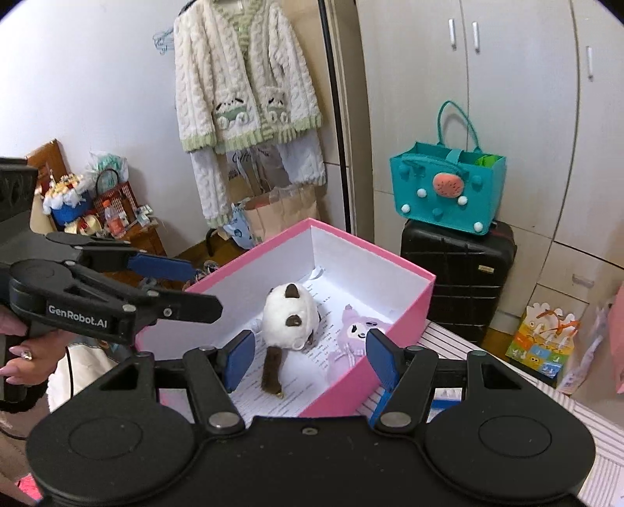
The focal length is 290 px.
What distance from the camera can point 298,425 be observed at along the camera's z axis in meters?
0.058

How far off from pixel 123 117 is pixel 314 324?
57.39 inches

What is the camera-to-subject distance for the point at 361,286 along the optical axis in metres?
0.409

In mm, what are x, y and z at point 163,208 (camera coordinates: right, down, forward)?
(-823, -359, 1474)

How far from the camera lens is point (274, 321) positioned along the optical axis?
1.159ft

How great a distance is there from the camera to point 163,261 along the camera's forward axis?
223 millimetres

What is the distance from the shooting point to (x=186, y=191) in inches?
60.46

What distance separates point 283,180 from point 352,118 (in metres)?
0.526

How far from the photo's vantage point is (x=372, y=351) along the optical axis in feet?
0.441

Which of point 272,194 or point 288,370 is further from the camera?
point 272,194

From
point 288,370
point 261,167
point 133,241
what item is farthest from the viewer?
point 261,167

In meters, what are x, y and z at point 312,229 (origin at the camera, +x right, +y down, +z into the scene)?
(0.005, -0.063, 0.430)

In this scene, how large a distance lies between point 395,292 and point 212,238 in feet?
5.258

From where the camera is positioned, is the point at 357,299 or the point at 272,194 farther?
the point at 272,194

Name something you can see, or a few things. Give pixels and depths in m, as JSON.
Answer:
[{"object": "white plush", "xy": [289, 316], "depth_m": 0.346}, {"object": "purple plush", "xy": [351, 339], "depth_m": 0.340}, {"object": "pink box", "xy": [351, 388], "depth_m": 0.249}]

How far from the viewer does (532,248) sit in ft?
2.555

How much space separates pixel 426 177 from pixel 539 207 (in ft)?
1.359

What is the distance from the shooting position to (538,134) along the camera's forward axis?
1.881 feet
